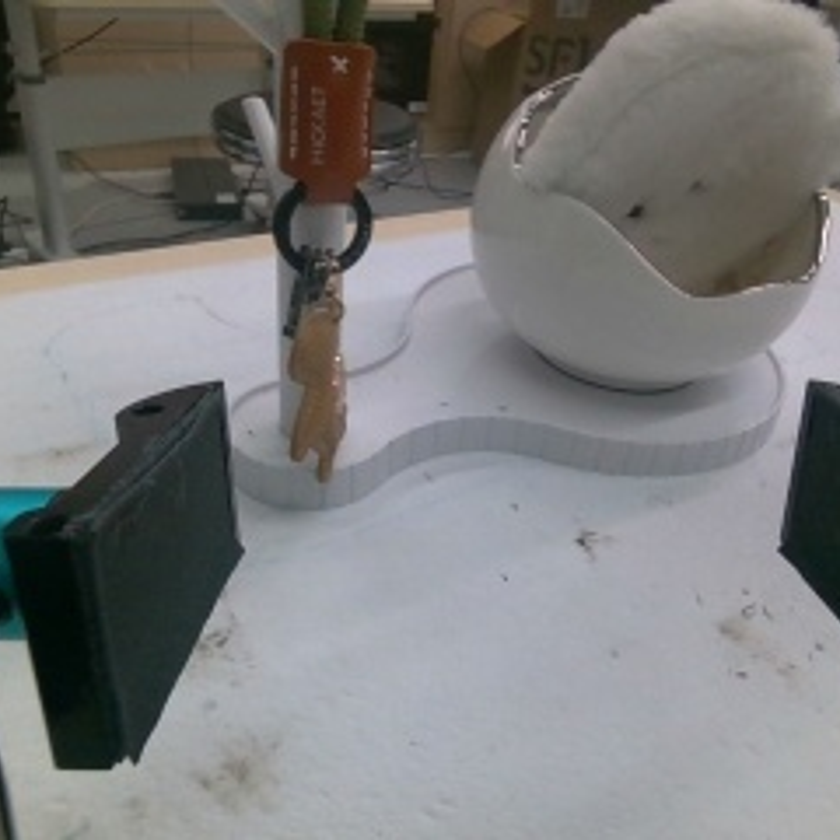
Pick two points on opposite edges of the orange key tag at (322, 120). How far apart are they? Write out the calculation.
Real size ≈ 2.2 cm
Opposite edges: (281, 120), (369, 120)
Size in the image = 369 − 281 = 88 px
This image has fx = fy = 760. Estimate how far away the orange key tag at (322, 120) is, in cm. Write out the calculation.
Depth = focal length × real size ÷ size in the image = 760 × 2.2 ÷ 88 = 19.0 cm
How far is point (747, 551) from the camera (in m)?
0.254
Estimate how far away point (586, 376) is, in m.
0.299
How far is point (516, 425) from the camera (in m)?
0.281
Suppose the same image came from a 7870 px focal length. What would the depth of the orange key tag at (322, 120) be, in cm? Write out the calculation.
Depth = focal length × real size ÷ size in the image = 7870 × 2.2 ÷ 88 = 196.8 cm
